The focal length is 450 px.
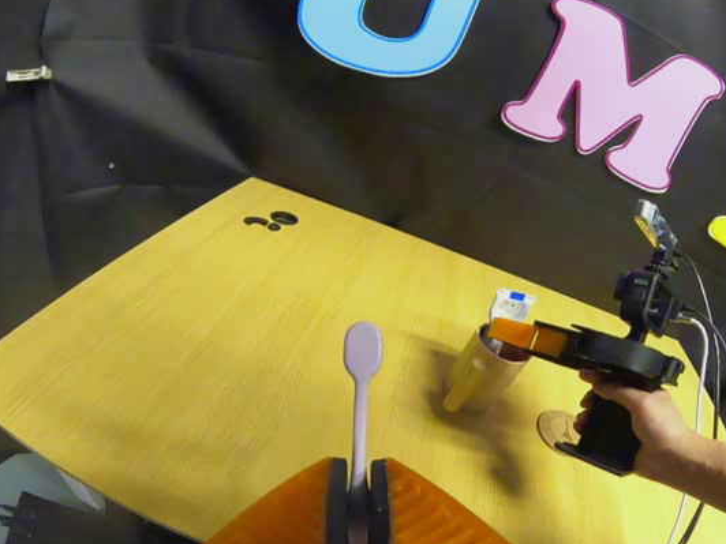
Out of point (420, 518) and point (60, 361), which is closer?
point (420, 518)

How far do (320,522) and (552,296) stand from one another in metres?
0.868

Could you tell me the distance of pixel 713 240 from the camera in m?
0.682

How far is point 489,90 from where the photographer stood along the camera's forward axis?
0.663 metres

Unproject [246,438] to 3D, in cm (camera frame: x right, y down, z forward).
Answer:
(-11.6, 18.8, 39.6)

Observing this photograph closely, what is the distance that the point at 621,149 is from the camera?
0.654 meters

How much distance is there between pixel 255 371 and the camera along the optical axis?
0.478m

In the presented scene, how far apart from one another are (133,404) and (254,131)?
62.3 centimetres

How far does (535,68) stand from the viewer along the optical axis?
24.29 inches

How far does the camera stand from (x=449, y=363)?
0.593 m

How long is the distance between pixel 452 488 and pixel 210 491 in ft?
0.818

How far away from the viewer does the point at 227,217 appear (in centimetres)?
74.9

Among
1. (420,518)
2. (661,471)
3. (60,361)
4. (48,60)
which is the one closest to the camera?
(420,518)

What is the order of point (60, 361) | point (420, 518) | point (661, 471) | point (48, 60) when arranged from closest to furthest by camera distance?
point (420, 518) < point (661, 471) < point (60, 361) < point (48, 60)

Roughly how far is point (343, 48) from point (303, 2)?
0.124m

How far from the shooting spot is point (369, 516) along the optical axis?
0.104 m

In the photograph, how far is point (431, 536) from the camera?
8.9cm

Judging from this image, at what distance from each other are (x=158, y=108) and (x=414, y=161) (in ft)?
1.656

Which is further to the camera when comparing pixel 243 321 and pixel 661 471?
pixel 243 321

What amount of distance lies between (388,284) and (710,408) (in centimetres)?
73.0

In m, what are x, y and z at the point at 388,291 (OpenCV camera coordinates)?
(0.041, 0.035, 0.704)

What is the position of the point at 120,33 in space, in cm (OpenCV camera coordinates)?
(-44.2, -49.6, 59.5)
